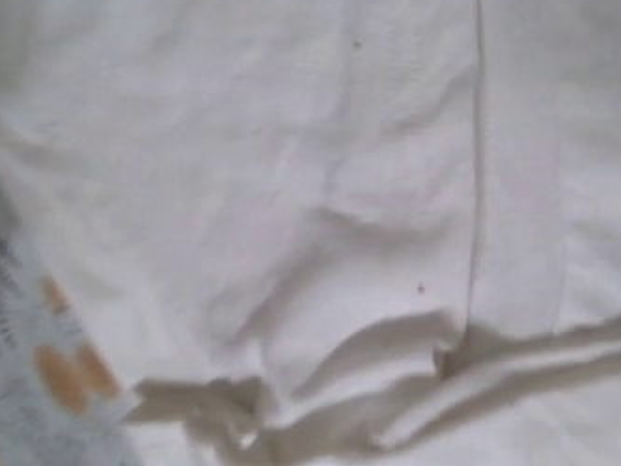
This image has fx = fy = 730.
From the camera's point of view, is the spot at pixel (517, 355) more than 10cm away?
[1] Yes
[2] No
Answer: [1]
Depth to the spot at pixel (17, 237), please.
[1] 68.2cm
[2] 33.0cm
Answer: [2]
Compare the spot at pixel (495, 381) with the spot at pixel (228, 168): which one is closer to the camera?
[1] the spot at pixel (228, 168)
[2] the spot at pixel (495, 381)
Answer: [2]
